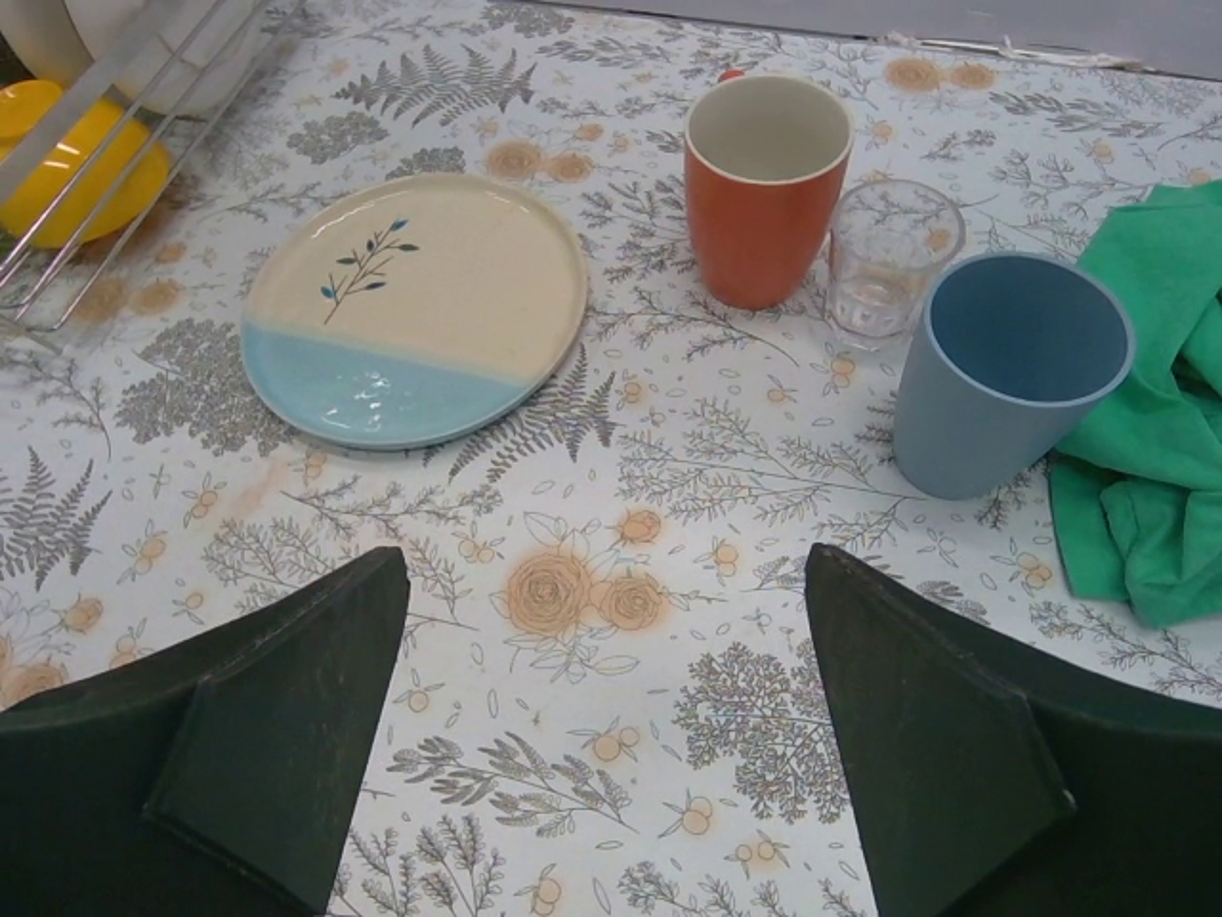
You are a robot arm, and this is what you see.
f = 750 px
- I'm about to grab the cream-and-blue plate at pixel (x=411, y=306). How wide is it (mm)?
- 208 mm
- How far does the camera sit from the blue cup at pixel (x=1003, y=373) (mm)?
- 352 mm
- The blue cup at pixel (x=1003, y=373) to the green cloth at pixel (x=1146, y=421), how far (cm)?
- 6.2 cm
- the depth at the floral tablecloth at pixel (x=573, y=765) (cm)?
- 32.5 cm
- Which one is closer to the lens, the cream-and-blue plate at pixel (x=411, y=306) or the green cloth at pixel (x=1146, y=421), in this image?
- The green cloth
